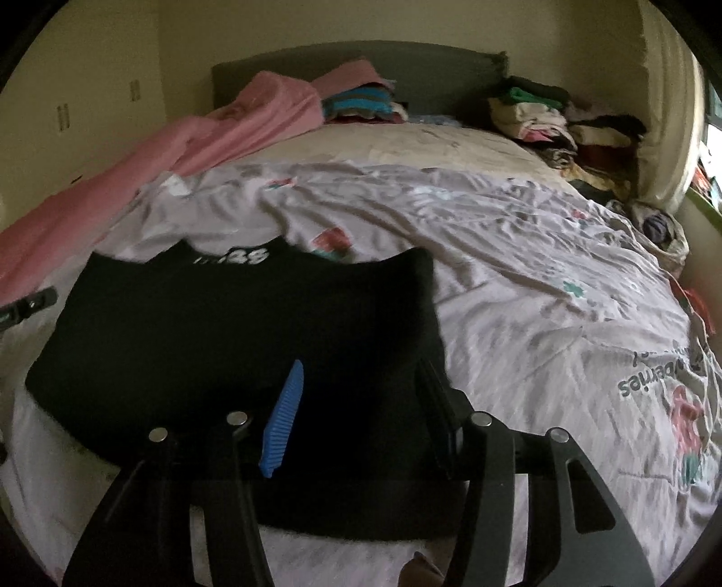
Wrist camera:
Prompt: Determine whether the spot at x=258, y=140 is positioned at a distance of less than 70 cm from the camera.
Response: no

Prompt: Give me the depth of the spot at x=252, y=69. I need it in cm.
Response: 138.5 cm

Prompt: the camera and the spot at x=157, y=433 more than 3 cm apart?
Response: yes

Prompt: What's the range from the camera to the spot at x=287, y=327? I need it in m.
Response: 0.188 m

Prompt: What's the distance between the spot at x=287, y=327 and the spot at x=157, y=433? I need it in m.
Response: 0.129 m

